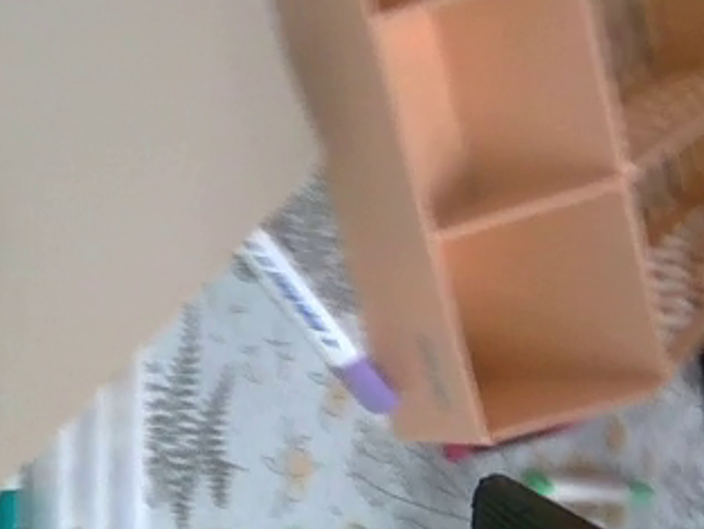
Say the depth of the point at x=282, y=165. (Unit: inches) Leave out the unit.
13.5
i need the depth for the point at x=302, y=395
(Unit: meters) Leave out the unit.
0.362
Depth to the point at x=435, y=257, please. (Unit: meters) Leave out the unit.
0.363
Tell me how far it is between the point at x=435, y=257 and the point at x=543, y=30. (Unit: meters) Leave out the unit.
0.092
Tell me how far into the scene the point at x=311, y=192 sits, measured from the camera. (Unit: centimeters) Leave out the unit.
37.7
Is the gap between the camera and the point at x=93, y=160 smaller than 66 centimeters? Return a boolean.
True
